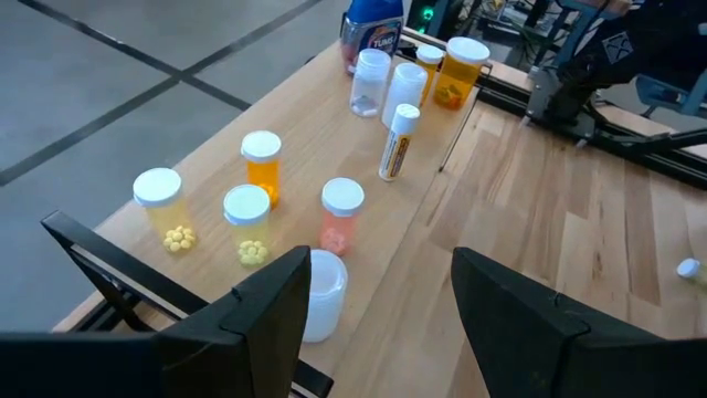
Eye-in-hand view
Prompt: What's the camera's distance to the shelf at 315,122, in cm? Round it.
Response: The shelf at 315,122 sits about 36 cm away.

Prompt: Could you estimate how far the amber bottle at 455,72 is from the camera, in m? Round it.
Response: 0.38 m.

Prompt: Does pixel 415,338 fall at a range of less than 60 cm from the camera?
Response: yep

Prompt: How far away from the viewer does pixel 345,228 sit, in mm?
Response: It's 240 mm away.

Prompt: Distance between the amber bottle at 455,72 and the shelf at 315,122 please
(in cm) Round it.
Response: Estimated: 16 cm.

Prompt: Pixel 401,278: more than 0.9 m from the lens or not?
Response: nope

